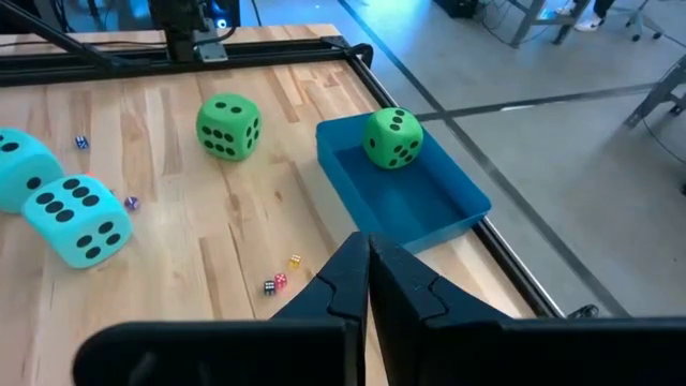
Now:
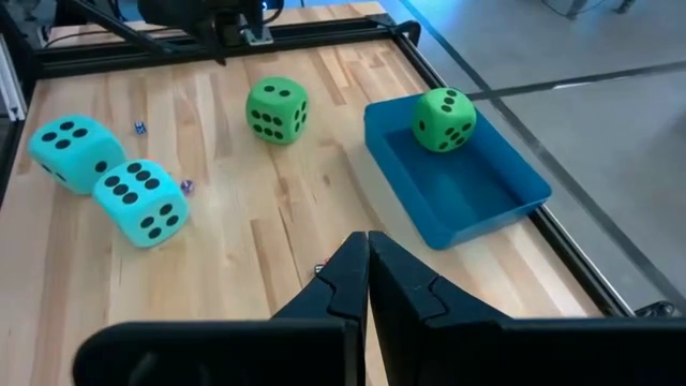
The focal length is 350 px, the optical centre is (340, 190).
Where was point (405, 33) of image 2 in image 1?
[358, 55]
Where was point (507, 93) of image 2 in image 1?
[459, 114]
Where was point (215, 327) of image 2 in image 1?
on the gripper
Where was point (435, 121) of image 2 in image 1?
[384, 139]
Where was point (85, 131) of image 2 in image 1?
[16, 145]
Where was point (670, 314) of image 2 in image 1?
[594, 316]
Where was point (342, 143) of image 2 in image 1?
[295, 159]
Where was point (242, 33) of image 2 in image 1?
[196, 50]
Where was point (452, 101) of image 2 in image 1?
[400, 120]
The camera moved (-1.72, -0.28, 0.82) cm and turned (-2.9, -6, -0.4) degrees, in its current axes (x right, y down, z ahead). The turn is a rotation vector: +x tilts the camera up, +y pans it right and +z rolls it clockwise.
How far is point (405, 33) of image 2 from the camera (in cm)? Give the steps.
Same point in image 1: (358, 55)
Lens distortion: small
With the camera's turn undone = (358, 55) rotated by (2.9, 6, 0.4) degrees = (397, 33)
Disparity in x = 397 - 405 = -8 px, too small to triangulate
Estimated depth ≈ 81.4 cm
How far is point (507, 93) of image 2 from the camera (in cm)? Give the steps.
Same point in image 1: (459, 114)
Lens distortion: small
With the camera's turn undone = (459, 114) rotated by (2.9, 6, 0.4) degrees = (504, 93)
Disparity in x = 504 - 507 = -3 px, too small to triangulate
Estimated depth ≈ 217.7 cm
